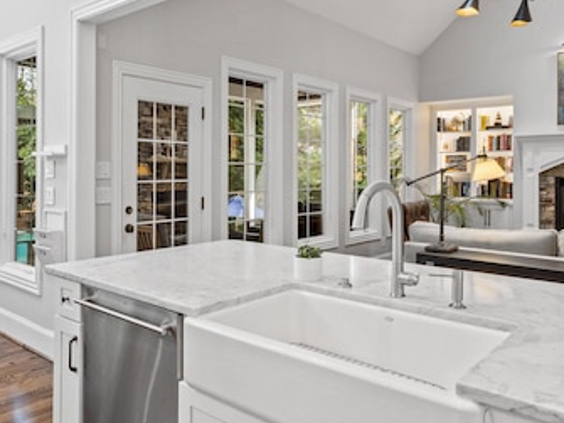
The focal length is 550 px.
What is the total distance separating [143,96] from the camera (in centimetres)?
376

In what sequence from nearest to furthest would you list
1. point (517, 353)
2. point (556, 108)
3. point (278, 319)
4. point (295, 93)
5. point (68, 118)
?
1. point (517, 353)
2. point (278, 319)
3. point (68, 118)
4. point (295, 93)
5. point (556, 108)

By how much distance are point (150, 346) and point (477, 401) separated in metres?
1.06

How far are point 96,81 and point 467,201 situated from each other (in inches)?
197

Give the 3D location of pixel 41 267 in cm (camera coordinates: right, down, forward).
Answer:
(-161, 37, 361)

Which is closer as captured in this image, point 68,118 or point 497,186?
point 68,118

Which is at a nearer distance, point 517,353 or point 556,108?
point 517,353

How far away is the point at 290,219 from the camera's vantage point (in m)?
5.08

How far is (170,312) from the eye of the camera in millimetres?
1714

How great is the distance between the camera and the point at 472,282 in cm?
194

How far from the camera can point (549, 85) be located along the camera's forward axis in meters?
6.66

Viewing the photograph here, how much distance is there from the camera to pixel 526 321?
1500 millimetres

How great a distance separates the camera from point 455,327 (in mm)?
1559

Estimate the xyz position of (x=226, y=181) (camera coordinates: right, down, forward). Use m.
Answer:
(-0.46, -0.25, 4.42)

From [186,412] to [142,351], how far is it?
11.0 inches

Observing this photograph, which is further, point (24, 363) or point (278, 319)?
point (24, 363)

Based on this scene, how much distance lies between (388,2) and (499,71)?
2.02m

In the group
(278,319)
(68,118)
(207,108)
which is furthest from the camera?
(207,108)

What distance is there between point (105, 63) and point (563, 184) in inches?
220

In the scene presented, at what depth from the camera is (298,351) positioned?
1.34m

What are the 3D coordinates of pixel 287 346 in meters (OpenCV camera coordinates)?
(0.01, 0.33, 1.39)

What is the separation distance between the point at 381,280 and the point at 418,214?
4236mm

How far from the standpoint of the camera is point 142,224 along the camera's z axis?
152 inches
